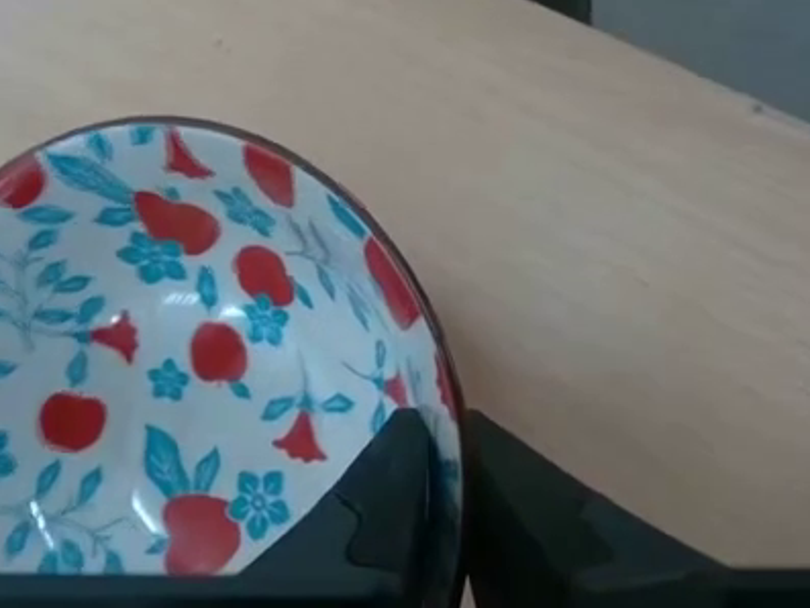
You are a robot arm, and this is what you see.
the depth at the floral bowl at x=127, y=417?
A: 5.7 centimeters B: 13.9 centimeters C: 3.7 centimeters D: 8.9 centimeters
B
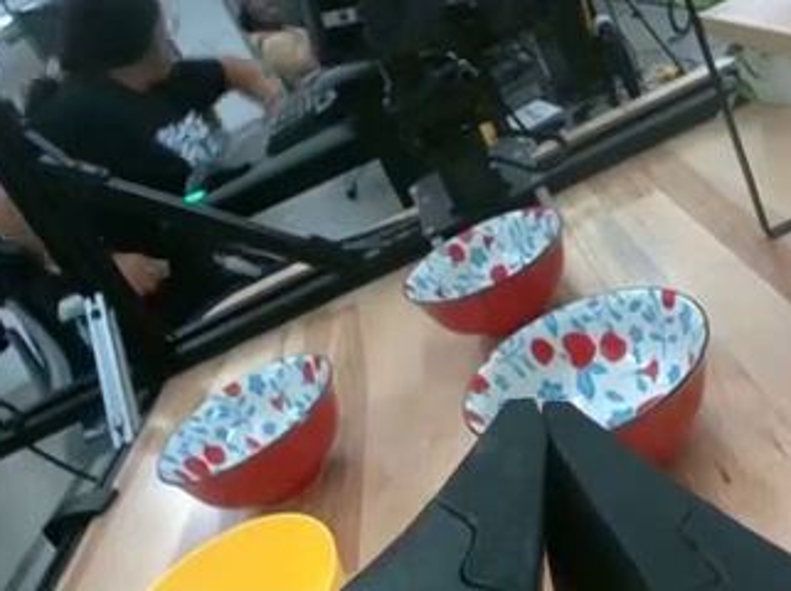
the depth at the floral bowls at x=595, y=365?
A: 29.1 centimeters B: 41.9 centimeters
B
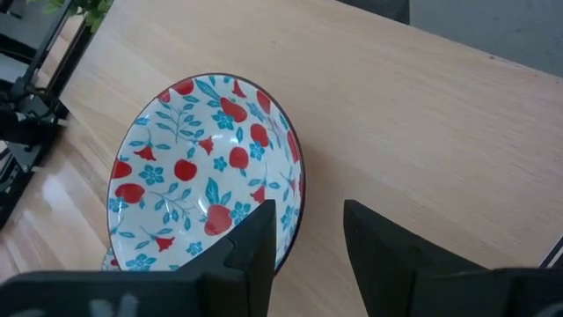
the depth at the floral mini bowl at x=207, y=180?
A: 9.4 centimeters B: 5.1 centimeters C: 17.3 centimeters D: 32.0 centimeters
C
